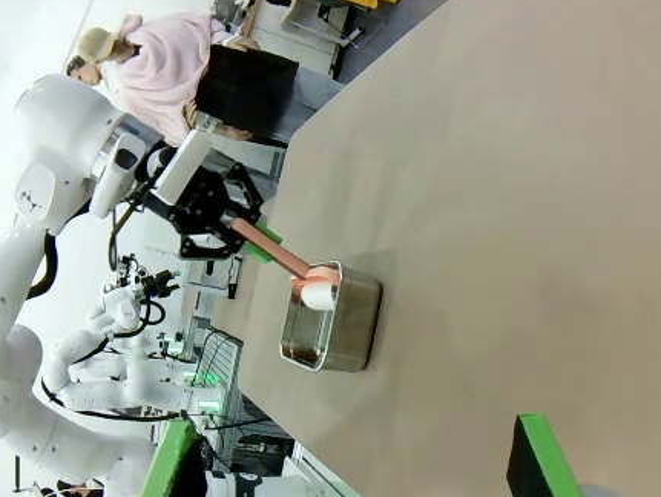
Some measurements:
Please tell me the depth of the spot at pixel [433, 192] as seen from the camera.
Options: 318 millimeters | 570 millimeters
570 millimeters
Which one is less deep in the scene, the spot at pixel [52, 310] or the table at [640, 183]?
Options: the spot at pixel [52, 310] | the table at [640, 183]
the table at [640, 183]
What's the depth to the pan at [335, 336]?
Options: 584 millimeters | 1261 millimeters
584 millimeters
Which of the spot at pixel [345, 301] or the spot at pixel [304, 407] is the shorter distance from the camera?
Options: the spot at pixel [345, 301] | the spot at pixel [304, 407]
the spot at pixel [345, 301]
